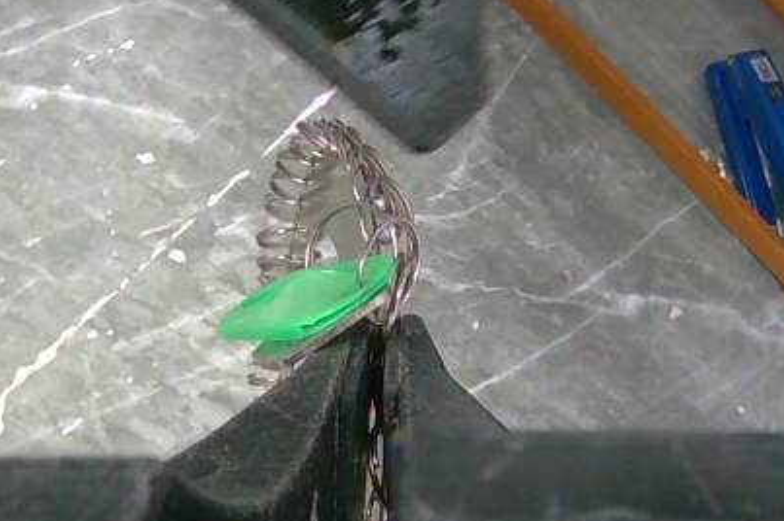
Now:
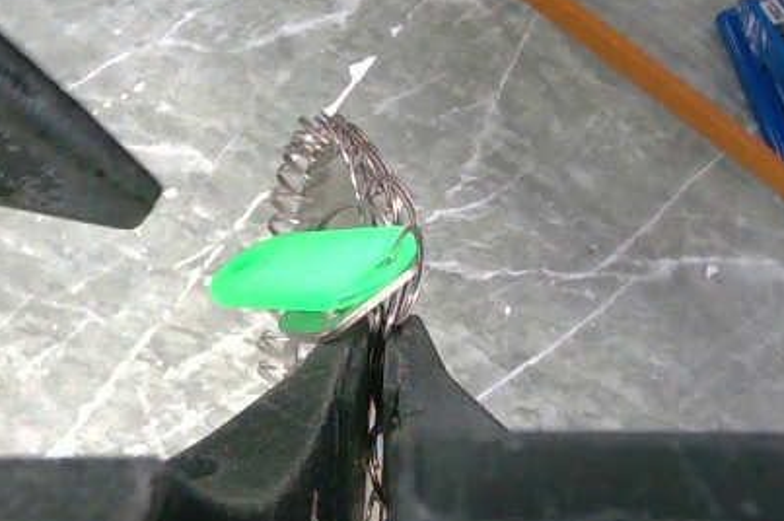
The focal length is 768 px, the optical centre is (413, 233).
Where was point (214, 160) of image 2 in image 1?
[197, 130]
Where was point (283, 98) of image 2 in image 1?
[275, 79]
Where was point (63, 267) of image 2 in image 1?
[19, 218]
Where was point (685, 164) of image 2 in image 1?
[662, 205]
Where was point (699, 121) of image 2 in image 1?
[680, 165]
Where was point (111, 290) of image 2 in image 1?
[68, 249]
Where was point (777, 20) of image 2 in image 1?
[765, 78]
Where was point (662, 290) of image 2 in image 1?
[627, 325]
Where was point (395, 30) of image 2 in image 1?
hidden
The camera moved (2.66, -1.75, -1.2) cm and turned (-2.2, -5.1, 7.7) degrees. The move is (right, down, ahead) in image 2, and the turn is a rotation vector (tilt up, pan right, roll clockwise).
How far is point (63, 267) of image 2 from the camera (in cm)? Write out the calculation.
In image 1: (19, 218)
Lens distortion: small
Corrected for the turn = (19, 218) rotated by (2.2, 5.1, -7.7) degrees = (101, 236)
Disparity in x = 101 - 63 = 38 px
Pixels from centre = 101 - 413 = -312 px
Depth = (focal length * move right - pixels from centre * move ahead) / disparity = (768 * 2.66 - (-312) * (-1.2)) / 38 = (2042.88 - 374.4) / 38 = 1668.48 / 38 = 43.9 cm
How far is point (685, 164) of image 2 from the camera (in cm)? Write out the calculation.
In image 1: (662, 205)
Lens distortion: small
Corrected for the turn = (662, 205) rotated by (2.2, 5.1, -7.7) degrees = (732, 135)
Disparity in x = 732 - 685 = 47 px
Pixels from centre = 732 - 413 = 319 px
Depth = (focal length * move right - pixels from centre * move ahead) / disparity = (768 * 2.66 - 319 * (-1.2)) / 47 = (2042.88 - (-382.8)) / 47 = 2425.68 / 47 = 51.6 cm
